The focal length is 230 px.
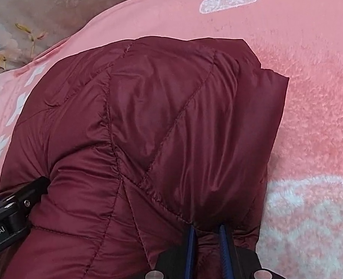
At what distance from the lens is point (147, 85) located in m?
0.124

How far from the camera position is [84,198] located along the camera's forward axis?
0.116 meters

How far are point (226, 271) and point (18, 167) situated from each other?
0.187 metres

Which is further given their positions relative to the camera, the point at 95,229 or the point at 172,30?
the point at 172,30

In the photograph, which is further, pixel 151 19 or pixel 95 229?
pixel 151 19

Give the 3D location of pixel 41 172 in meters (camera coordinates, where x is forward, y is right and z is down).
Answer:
(0.164, -0.106, 0.022)

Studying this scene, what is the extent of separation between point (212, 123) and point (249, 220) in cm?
5.4

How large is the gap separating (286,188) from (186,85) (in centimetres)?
8.0

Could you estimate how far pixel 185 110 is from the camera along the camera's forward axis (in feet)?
0.376

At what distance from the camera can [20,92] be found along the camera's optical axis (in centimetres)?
59.5

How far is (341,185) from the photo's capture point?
10.3cm

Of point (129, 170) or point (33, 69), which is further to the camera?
point (33, 69)

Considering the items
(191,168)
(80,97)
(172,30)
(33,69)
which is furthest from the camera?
(33,69)

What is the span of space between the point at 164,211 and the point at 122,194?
0.023 m

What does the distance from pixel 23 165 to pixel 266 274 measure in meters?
0.194

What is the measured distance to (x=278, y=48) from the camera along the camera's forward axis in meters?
0.208

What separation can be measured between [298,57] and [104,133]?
0.183 meters

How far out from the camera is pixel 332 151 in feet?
0.383

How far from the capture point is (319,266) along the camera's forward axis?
8.5 centimetres

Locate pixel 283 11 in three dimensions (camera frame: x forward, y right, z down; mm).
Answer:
(259, 144, -185)

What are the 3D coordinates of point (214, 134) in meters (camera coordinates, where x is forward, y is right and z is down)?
(0.108, 0.020, -0.003)

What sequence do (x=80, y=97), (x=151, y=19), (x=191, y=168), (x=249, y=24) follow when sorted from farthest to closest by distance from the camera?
(x=151, y=19)
(x=249, y=24)
(x=80, y=97)
(x=191, y=168)

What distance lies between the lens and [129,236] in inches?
4.17
